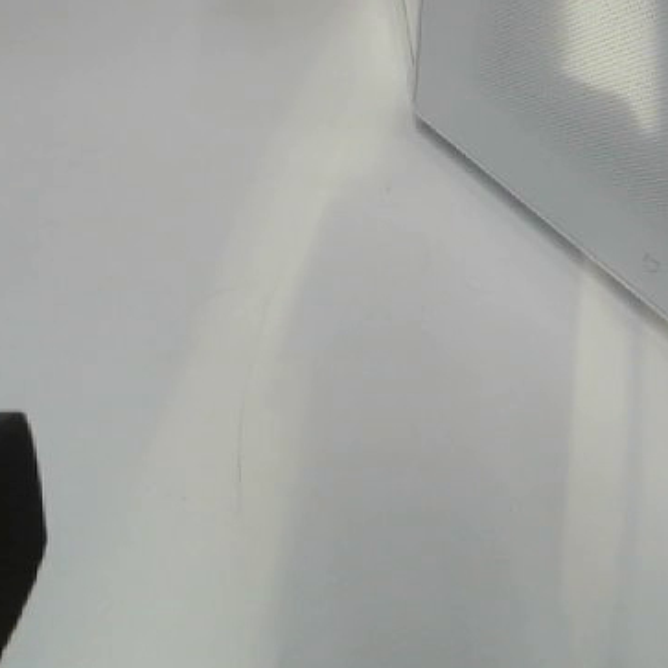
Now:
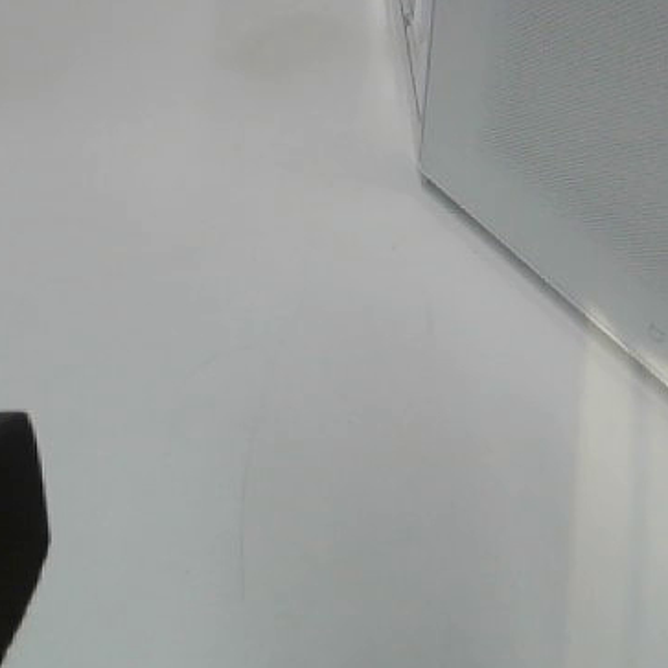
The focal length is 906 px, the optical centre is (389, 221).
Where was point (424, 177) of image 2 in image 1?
[419, 120]
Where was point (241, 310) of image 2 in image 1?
[237, 250]
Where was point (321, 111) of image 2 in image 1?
[314, 57]
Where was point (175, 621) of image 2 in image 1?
[174, 547]
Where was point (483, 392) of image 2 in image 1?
[478, 327]
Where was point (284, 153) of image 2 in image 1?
[278, 99]
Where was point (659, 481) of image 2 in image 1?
[655, 409]
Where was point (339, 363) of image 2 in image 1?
[335, 300]
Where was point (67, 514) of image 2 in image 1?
[65, 447]
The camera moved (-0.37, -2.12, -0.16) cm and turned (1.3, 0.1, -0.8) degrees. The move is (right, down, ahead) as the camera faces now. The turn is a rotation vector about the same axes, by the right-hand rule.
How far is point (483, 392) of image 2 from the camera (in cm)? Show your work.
Same point in image 1: (478, 327)
Lens distortion: small
Corrected for the turn = (478, 327) rotated by (-1.3, -0.1, 0.8) degrees = (475, 349)
Shift in y = 349 - 392 = -43 px
Pixels from centre = 349 - 221 = 128 px
Depth = (focal length · move down - pixels from centre · move ahead) / shift = (906 · (-2.12) - 128 · (-0.16)) / (-43) = (-1920.72 - (-20.48)) / (-43) = -1900.24 / (-43) = 44.2 cm
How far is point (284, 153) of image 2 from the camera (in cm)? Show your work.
Same point in image 1: (278, 99)
Lens distortion: small
Corrected for the turn = (278, 99) rotated by (-1.3, -0.1, 0.8) degrees = (278, 118)
Shift in y = 118 - 153 = -35 px
Pixels from centre = 118 - 221 = -103 px
Depth = (focal length · move down - pixels from centre · move ahead) / shift = (906 · (-2.12) - (-103) · (-0.16)) / (-35) = (-1920.72 - 16.48) / (-35) = -1937.2 / (-35) = 55.3 cm
